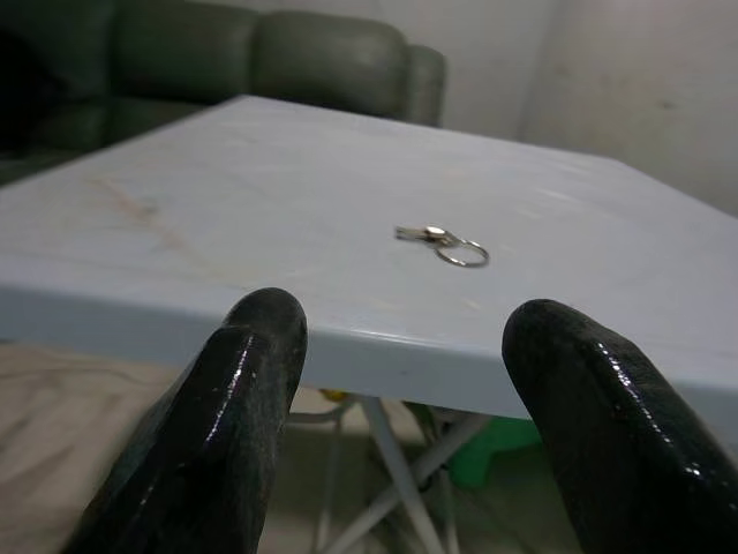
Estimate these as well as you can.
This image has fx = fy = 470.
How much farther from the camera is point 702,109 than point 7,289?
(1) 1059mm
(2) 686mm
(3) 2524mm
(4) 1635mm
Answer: 2
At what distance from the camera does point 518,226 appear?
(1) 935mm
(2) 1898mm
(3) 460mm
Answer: 3
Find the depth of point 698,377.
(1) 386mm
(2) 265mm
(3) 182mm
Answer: 2
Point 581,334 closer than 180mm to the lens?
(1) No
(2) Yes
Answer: 2
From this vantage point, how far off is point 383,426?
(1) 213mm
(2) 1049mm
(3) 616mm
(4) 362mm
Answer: 3
